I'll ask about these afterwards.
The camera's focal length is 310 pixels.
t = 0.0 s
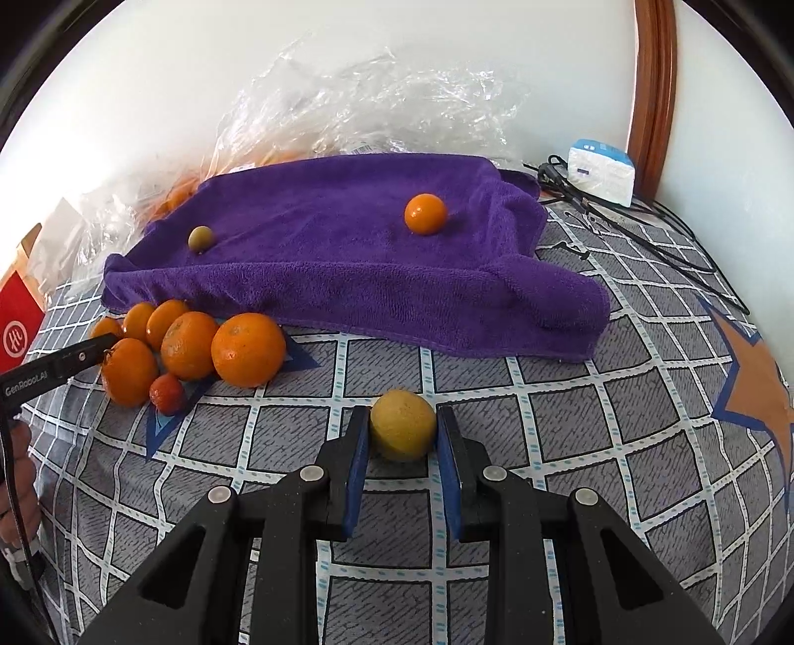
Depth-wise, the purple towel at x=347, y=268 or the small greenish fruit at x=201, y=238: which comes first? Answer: the purple towel
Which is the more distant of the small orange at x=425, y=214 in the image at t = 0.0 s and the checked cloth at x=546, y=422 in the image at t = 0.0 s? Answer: the small orange
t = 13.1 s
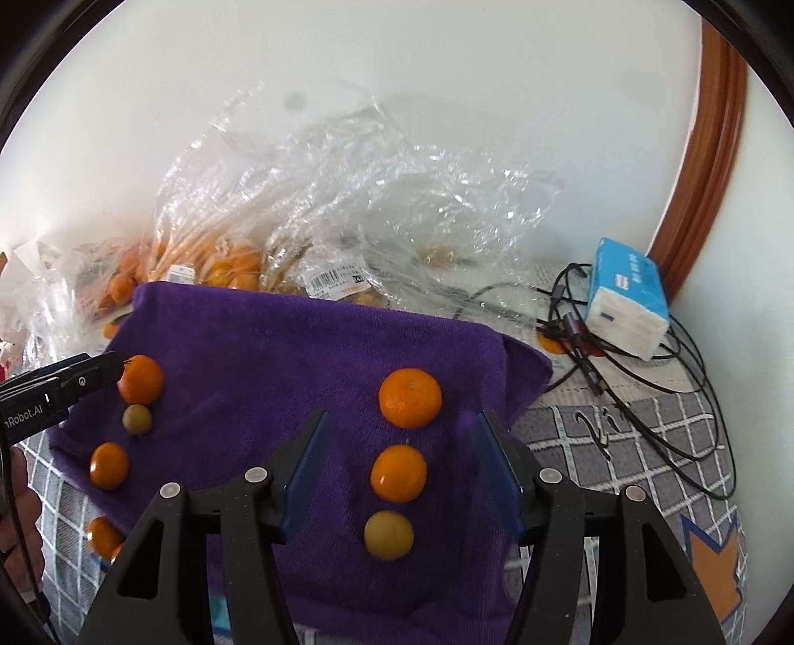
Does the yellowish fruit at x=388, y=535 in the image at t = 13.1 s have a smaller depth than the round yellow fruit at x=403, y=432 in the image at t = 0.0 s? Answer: no
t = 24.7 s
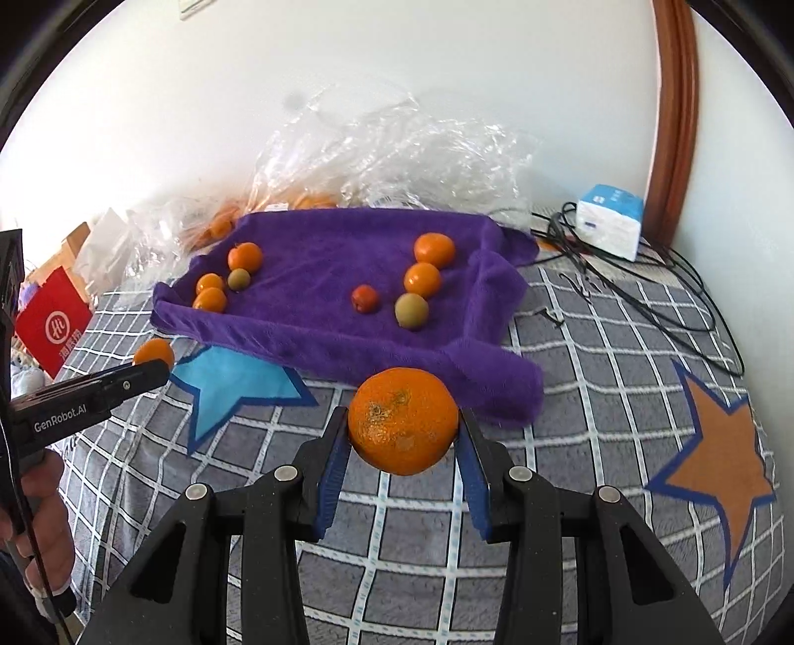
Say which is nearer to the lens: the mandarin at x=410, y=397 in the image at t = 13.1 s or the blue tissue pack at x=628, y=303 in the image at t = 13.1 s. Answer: the mandarin
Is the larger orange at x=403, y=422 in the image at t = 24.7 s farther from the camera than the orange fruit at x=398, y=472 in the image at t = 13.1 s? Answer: no
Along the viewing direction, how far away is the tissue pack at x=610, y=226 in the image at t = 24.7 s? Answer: roughly 0.293 metres
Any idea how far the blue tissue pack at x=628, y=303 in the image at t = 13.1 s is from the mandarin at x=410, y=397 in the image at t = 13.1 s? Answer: roughly 0.224 metres
